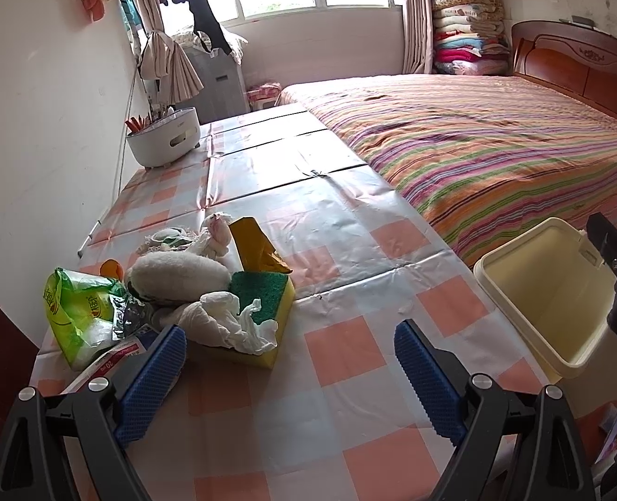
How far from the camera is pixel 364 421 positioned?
0.182m

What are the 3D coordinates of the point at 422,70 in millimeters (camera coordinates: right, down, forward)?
(1163, -1766, 2282)

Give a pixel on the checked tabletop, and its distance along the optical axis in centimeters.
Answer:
[337,349], 23.6 centimeters

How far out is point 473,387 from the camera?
6.9 centimetres

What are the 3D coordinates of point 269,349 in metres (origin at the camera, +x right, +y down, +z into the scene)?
(-0.029, 0.074, 0.206)

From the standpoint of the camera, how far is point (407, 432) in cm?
16.9

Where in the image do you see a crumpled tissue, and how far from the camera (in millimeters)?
[230, 321], 203 millimeters

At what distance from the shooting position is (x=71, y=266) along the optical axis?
0.590 metres

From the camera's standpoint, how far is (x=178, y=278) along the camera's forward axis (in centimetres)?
22.7

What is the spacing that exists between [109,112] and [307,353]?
126.3cm

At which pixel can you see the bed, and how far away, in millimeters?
[500, 138], 525 millimeters

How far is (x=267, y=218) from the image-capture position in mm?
406

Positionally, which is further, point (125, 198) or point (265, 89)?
point (265, 89)

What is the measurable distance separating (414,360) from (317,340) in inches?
6.06

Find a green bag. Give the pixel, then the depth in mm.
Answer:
(75, 306), 237 mm

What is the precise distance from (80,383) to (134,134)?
2.184ft

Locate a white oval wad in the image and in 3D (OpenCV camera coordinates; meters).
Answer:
[176, 276], at (-0.113, 0.023, 0.227)

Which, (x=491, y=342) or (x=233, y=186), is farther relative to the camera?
(x=233, y=186)

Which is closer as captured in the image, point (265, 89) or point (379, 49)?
point (265, 89)

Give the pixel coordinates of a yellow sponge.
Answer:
[267,302]

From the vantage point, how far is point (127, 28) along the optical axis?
1005 mm

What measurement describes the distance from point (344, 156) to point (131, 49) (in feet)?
5.098

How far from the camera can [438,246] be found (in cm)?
31.0
